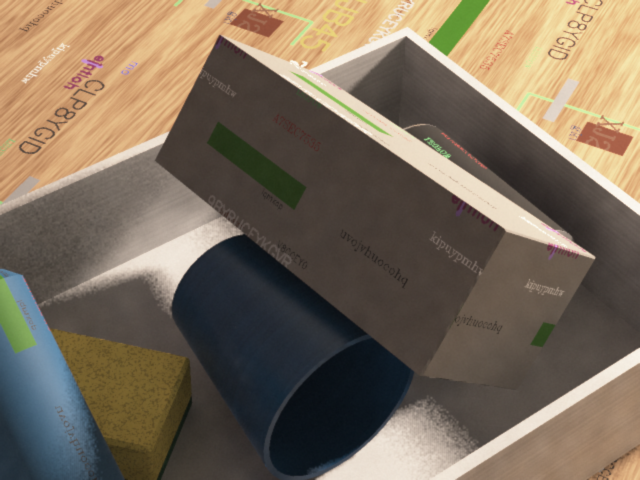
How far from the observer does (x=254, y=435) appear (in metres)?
0.642

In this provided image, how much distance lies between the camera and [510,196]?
0.725 meters

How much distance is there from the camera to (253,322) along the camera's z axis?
0.650 metres

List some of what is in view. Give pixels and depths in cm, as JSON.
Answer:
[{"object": "cup", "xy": [276, 350], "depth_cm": 63.6}]

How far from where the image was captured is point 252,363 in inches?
25.26

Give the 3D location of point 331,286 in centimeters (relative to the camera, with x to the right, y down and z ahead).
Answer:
(0.5, 2.1, 63.7)

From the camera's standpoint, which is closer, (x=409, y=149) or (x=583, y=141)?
(x=409, y=149)

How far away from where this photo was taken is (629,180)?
0.849 m

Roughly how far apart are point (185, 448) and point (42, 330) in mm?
117

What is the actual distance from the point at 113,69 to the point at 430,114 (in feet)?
0.706

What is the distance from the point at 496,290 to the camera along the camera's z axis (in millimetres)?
604

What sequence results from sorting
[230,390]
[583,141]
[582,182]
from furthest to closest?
[583,141] > [582,182] > [230,390]

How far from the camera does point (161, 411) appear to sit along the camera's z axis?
0.666 m

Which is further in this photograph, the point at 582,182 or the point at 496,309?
the point at 582,182

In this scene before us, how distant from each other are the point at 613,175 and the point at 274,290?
0.925ft

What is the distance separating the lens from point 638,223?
720mm

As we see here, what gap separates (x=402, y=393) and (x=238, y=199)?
0.122 metres

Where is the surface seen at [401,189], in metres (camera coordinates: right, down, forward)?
(0.036, -0.022, 0.621)
